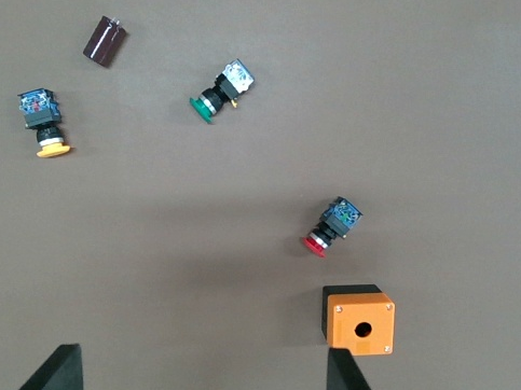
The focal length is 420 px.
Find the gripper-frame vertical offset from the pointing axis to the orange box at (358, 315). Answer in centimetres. 12.0 centimetres down
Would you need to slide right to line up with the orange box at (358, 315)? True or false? True
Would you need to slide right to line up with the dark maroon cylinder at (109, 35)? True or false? False
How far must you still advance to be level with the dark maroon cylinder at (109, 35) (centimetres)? Around 35.3 centimetres
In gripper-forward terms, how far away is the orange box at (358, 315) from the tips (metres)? Around 0.344 metres
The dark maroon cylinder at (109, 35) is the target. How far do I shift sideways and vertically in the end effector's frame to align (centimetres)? 13.4 centimetres to the left and 22.0 centimetres up
